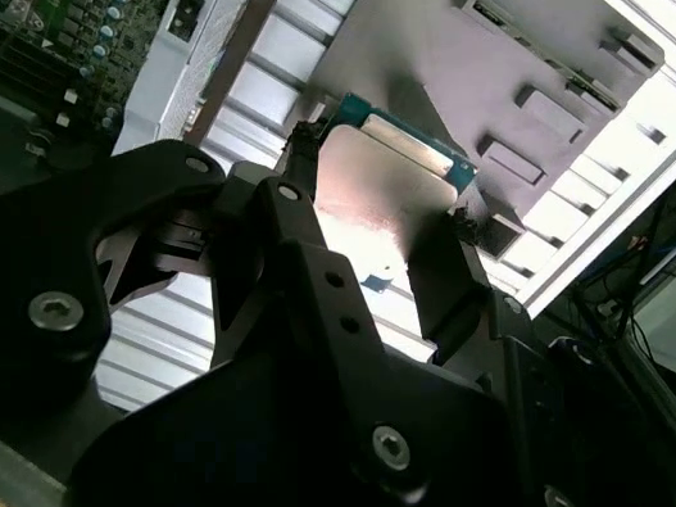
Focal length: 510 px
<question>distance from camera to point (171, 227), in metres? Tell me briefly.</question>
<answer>The z-distance from the camera to point (171, 227) is 0.101 metres.</answer>
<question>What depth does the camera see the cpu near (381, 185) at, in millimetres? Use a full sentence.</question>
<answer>From where the picture was taken, the cpu near (381, 185) is about 147 millimetres away.</answer>
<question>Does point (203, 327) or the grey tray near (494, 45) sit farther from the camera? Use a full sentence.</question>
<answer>Comparing how far point (203, 327) and the grey tray near (494, 45) are from the camera, the farther is point (203, 327).</answer>
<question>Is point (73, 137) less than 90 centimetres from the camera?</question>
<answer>yes</answer>
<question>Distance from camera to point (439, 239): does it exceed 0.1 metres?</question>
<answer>yes</answer>
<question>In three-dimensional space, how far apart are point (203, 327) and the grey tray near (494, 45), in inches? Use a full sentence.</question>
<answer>The Euclidean distance from point (203, 327) to the grey tray near (494, 45) measures 14.6 inches.</answer>
